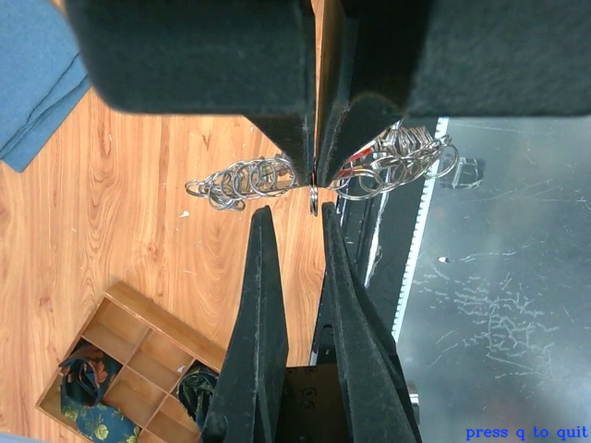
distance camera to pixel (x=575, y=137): 479 millimetres.
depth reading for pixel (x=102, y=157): 548 millimetres.
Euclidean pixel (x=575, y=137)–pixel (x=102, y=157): 678 millimetres.
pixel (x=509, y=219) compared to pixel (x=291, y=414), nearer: Pixel (x=291, y=414).
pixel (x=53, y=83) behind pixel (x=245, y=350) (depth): 391 millimetres.
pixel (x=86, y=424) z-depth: 573 millimetres.
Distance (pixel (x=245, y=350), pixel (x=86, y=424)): 623 millimetres.
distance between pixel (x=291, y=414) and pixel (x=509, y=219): 482 millimetres.
